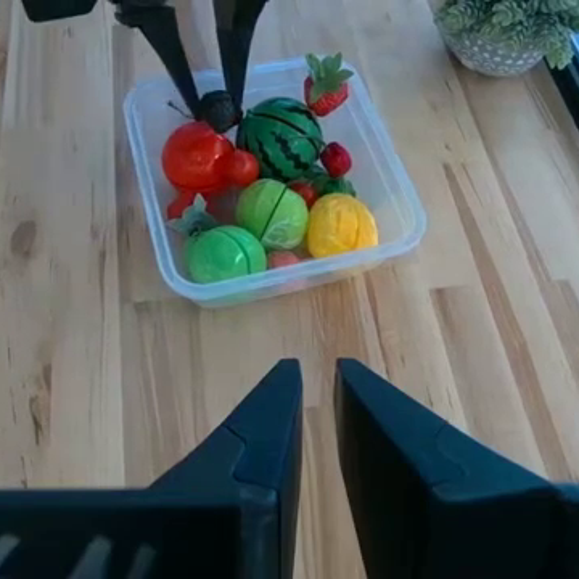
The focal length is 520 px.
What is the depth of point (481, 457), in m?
0.065
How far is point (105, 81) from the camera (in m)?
0.477
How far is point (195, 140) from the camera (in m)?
0.387
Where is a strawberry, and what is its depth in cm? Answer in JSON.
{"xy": [327, 78], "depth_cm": 38.7}
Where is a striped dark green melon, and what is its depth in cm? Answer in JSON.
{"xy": [277, 134], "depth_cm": 37.7}
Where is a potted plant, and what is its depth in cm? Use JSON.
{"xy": [502, 32], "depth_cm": 43.7}
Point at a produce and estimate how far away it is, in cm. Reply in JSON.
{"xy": [341, 224], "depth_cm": 37.3}
